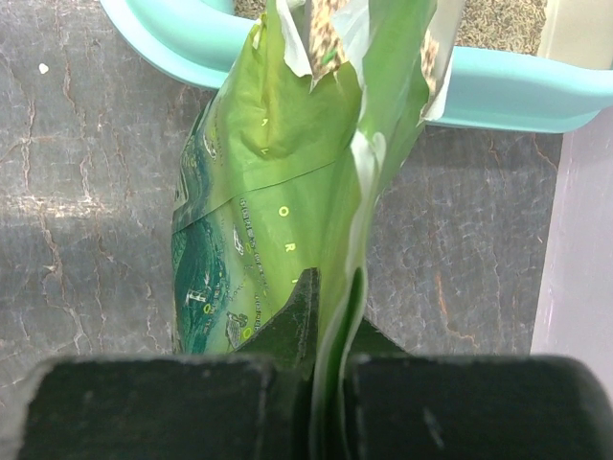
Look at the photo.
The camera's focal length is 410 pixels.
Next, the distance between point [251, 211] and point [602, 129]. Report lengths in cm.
48.4cm

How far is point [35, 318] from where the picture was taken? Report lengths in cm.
35.3cm

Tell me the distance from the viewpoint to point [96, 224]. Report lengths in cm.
35.5cm

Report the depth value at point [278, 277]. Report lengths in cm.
16.4cm

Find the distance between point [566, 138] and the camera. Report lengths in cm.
49.8cm

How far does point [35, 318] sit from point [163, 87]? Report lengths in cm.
22.1cm

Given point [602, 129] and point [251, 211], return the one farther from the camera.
Point [602, 129]

